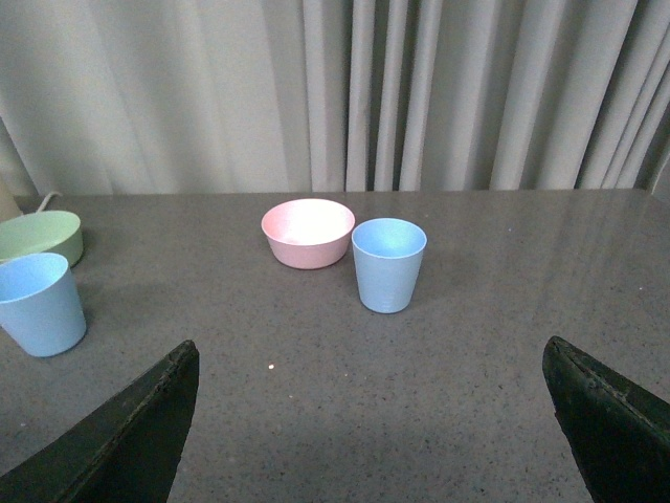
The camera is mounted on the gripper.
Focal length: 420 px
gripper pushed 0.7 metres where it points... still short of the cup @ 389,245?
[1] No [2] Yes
[1] No
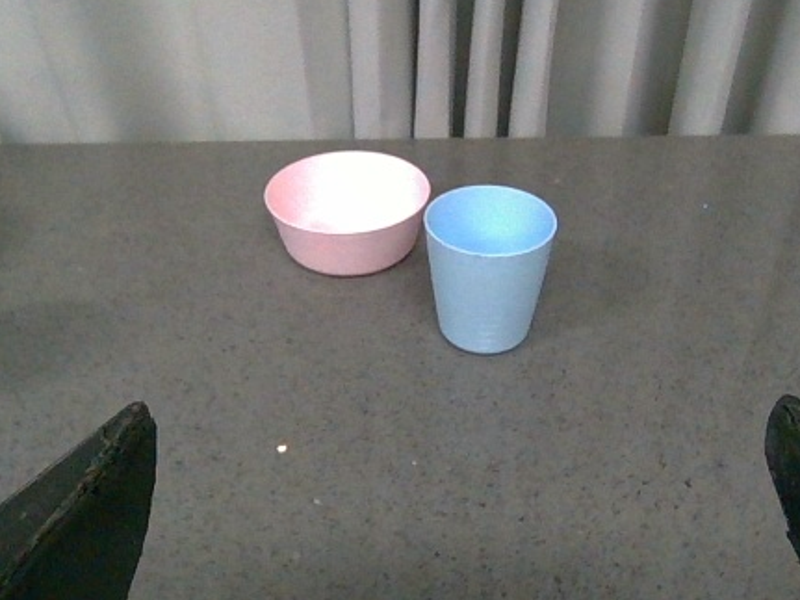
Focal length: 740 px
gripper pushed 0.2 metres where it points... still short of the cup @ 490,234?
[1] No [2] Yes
[2] Yes
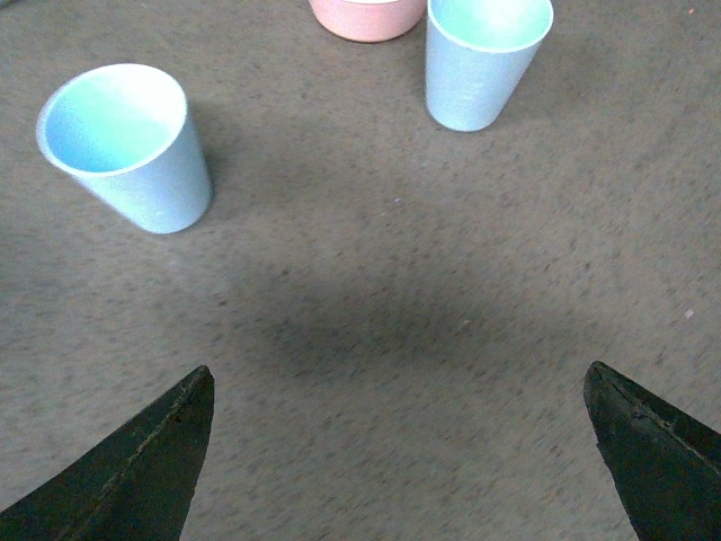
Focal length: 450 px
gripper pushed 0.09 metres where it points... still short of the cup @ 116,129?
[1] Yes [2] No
[1] Yes
